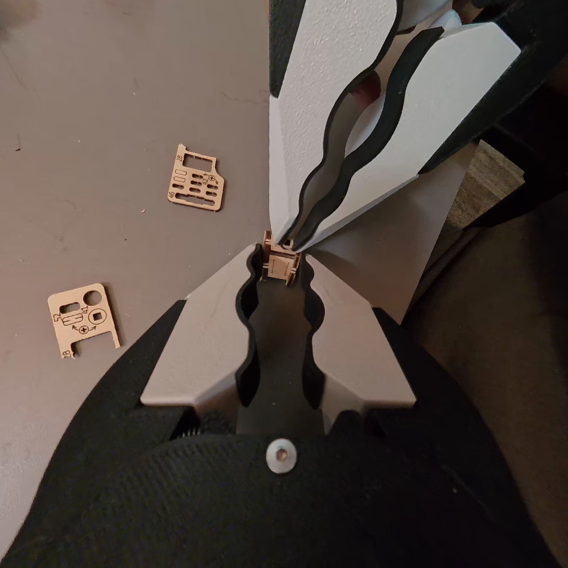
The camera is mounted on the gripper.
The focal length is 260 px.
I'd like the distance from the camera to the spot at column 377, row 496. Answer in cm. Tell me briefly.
Depth: 4.6 centimeters.
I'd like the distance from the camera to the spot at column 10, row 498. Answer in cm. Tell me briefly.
Depth: 10.3 centimeters.
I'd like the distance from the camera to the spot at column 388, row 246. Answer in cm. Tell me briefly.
Depth: 18.1 centimeters.
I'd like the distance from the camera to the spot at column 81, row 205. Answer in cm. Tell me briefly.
Depth: 13.2 centimeters.
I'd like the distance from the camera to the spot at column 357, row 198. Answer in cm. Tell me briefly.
Depth: 10.6 centimeters.
